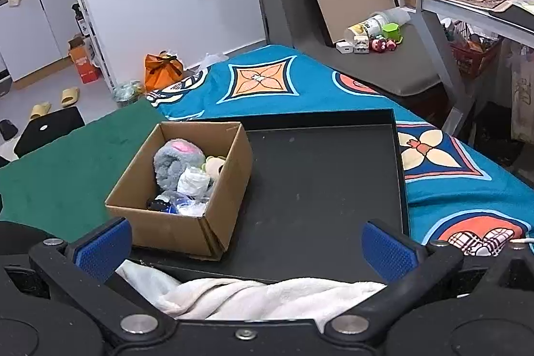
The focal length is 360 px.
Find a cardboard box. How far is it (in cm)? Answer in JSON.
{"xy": [205, 236], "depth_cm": 42.8}
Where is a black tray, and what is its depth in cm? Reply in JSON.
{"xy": [327, 173], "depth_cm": 56.3}
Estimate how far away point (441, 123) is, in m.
0.933
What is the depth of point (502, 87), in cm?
85.3
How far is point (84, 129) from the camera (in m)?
0.852
